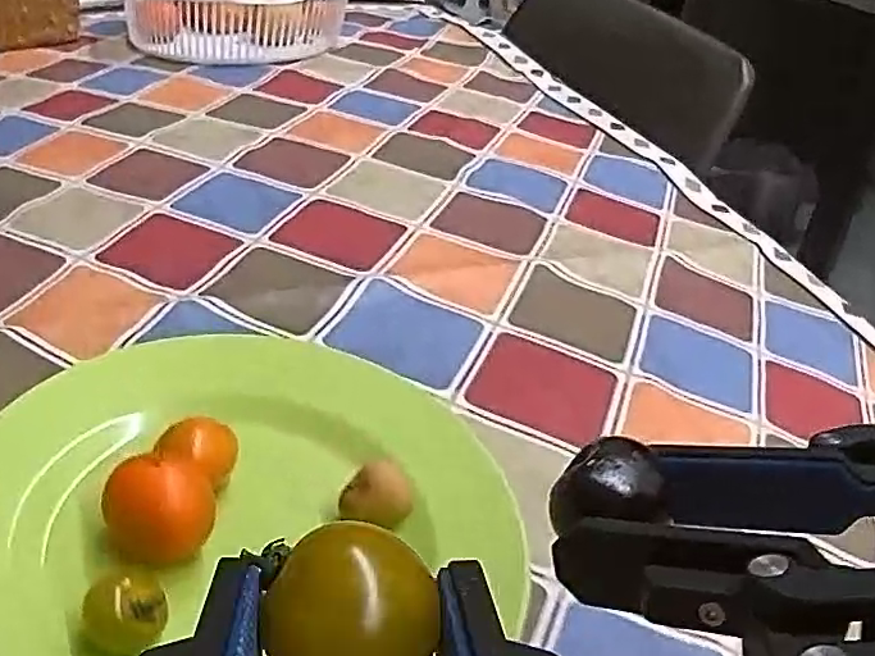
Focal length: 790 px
Input: The round lime-green plate at pixel (18, 543) is how far from the camera?
A. 32.5 inches
B. 10.6 inches
C. 18.6 inches
D. 6.1 inches
Output: B.
Input: Is the breadth of the round orange at pixel (153, 504) smaller than 3.5 inches?
A. Yes
B. No
Output: A.
Input: Give an estimate of the distance between the round orange at pixel (153, 504) and the partly hidden orange fruit at pixel (196, 440).
A. 2.3 inches
B. 1.6 inches
Output: B.
